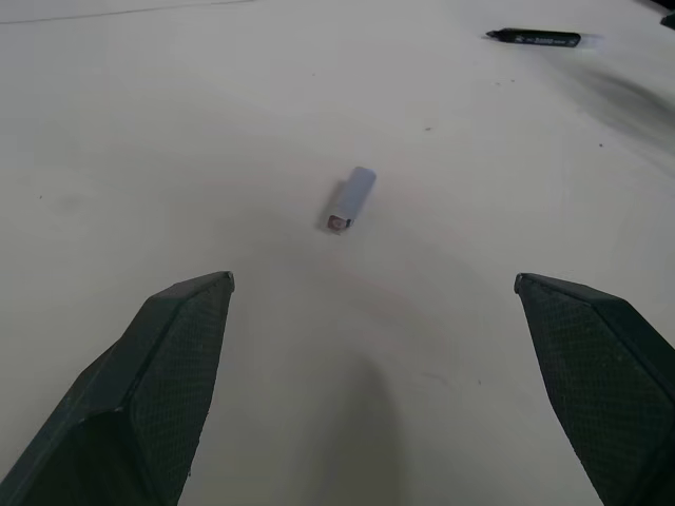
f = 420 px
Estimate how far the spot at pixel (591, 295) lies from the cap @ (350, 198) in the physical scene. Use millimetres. 100
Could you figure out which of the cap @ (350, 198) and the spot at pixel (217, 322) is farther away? cap @ (350, 198)
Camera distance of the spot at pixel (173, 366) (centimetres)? 7
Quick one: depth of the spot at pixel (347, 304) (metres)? 0.14
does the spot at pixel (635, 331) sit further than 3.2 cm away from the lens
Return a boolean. True
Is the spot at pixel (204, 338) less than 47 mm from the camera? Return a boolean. False
